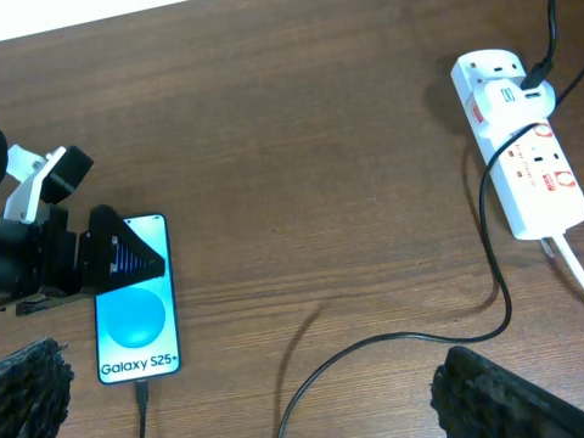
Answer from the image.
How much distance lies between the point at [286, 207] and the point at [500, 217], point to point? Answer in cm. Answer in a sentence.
The point at [286, 207] and the point at [500, 217] sit about 21.2 centimetres from each other.

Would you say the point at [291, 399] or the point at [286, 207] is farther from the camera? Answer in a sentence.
Between the point at [286, 207] and the point at [291, 399], the one that lies farther from the camera is the point at [286, 207].

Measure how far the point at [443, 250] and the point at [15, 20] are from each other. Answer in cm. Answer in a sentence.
From the point at [443, 250] to the point at [15, 20] it is 58.4 centimetres.

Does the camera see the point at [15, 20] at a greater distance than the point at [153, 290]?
Yep.

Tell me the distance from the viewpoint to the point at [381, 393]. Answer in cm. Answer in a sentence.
The point at [381, 393] lies at roughly 35.4 centimetres from the camera.

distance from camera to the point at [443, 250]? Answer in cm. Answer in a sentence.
Along the camera's viewing axis, the point at [443, 250] is 39.7 centimetres out.

